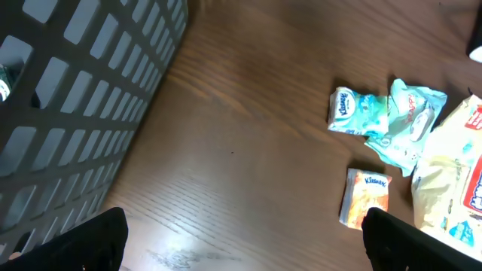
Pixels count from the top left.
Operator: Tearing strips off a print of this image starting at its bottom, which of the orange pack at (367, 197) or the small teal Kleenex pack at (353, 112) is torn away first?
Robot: The orange pack.
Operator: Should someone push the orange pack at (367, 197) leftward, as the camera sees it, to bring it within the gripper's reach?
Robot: Yes.
